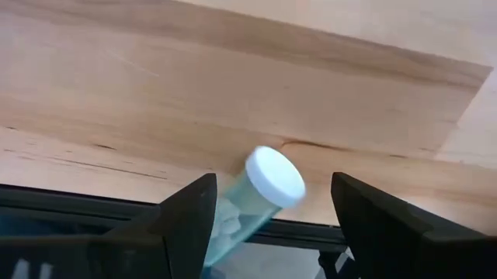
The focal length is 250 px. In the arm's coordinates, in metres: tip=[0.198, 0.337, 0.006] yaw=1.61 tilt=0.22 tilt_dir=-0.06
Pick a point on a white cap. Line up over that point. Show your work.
White cap: pixel (273, 174)
Where the gripper would land: (278, 182)
Offset right in the picture ≈ -0.002 m
Offset up in the picture ≈ 0.005 m
Picture right, in the arm's axes = (cos(yaw), sin(yaw)) = (cos(1.61), sin(1.61)) = (-0.039, 0.999)
Picture up, in the arm's axes = (-sin(yaw), cos(yaw)) = (-0.999, -0.039)
Move = offset right × picture right + offset up × picture up = -0.002 × (-0.039, 0.999) + 0.005 × (-0.999, -0.039) = (-0.005, -0.002) m
Target = tip + move = (0.198, 0.337) + (-0.005, -0.002) = (0.193, 0.335) m
Length of the move = √((-0.005)² + (-0.002)²) = 0.005 m
Lined up before moving (within 0.02 m)? 0.005 < 0.02, so yes
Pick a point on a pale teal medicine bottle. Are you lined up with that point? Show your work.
Pale teal medicine bottle: pixel (266, 191)
Where the gripper would land: (278, 182)
Offset right in the picture ≈ -0.005 m
Offset up in the picture ≈ 0.000 m
Picture right, in the arm's axes = (cos(yaw), sin(yaw)) = (cos(1.61), sin(1.61)) = (-0.039, 0.999)
Picture up, in the arm's axes = (-sin(yaw), cos(yaw)) = (-0.999, -0.039)
Move = offset right × picture right + offset up × picture up = -0.005 × (-0.039, 0.999) + 0.000 × (-0.999, -0.039) = (0.000, -0.005) m
Target = tip + move = (0.198, 0.337) + (0.000, -0.005) = (0.198, 0.332) m
Length of the move = √(0.000² + (-0.005)²) = 0.005 m
Lined up (within 0.02 m)? 0.005 < 0.02, so yes
